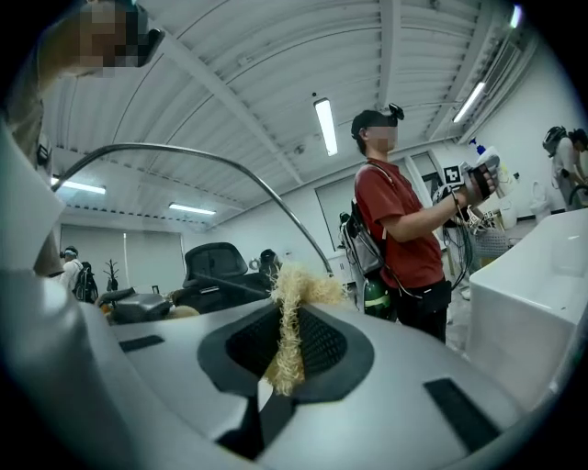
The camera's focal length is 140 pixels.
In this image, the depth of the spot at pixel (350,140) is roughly 8.0 feet.
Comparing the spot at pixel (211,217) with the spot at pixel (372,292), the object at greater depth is the spot at pixel (211,217).
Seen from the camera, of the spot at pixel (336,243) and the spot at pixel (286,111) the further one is the spot at pixel (336,243).
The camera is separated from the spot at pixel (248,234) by 13.4 feet.
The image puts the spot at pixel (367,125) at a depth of 1.7 feet.
